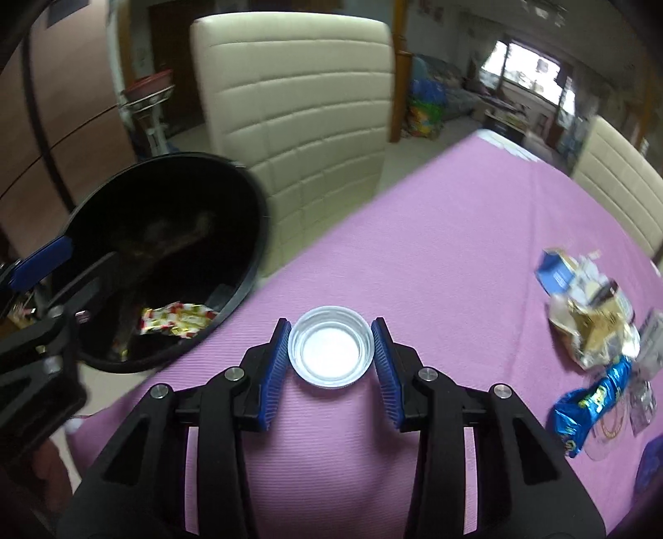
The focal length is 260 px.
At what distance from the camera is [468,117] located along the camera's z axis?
120.73 inches

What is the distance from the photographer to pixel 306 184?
463mm

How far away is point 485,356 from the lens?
5.05 inches

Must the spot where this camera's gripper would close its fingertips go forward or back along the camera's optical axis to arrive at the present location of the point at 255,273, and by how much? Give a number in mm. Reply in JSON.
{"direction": "forward", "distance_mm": 27}

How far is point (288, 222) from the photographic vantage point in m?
0.486

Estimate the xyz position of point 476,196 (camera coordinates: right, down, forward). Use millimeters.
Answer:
(158, -77, 240)

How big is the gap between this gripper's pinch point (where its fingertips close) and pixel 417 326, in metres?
0.051

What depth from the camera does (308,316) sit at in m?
0.124

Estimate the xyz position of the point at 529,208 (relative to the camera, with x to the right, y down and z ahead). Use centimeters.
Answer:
(24.4, -7.2, 23.9)

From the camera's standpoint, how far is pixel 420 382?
0.237ft

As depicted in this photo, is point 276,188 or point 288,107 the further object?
point 276,188

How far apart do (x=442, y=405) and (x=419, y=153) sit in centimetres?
231.5

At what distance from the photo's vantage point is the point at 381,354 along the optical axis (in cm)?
10.0

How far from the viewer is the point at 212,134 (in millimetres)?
293

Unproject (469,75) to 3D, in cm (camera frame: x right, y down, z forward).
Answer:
(289.1, -399.0, 363.2)

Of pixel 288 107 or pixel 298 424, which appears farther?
pixel 288 107

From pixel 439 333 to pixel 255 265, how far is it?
0.398ft

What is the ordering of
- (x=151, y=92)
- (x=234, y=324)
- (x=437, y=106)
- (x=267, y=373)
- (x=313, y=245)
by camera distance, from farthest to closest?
(x=437, y=106)
(x=151, y=92)
(x=313, y=245)
(x=234, y=324)
(x=267, y=373)

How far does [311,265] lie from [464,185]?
0.206m

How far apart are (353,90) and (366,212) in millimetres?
337

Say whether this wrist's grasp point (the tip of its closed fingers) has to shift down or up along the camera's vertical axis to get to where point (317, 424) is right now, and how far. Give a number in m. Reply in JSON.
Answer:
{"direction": "down", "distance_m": 0.039}

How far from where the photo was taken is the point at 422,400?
6.8cm

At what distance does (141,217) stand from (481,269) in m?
0.344

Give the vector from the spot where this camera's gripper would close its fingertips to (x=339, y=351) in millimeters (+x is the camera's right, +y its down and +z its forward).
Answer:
(3, 5, -8)

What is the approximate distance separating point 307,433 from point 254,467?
0.032 metres

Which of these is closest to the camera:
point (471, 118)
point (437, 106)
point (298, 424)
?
point (298, 424)

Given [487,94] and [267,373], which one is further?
[487,94]
